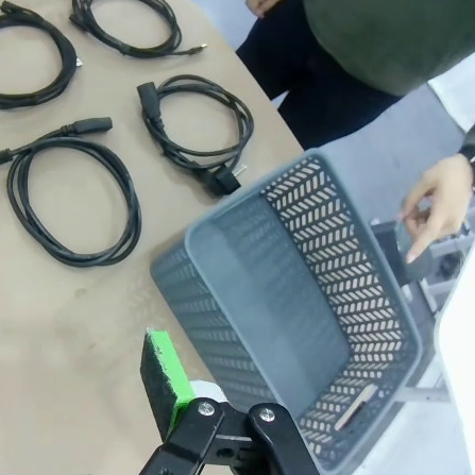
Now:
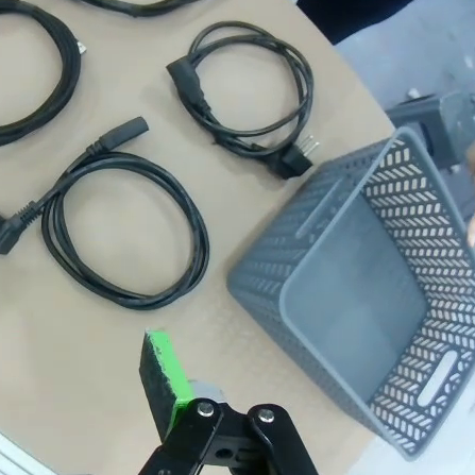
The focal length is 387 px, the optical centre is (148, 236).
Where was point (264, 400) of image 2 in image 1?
hidden
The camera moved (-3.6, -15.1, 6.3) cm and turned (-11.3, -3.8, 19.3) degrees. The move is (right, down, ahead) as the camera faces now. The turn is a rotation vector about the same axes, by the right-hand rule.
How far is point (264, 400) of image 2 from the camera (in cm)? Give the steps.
Same point in image 1: hidden, so can't triangulate
Estimated depth: about 34.5 cm
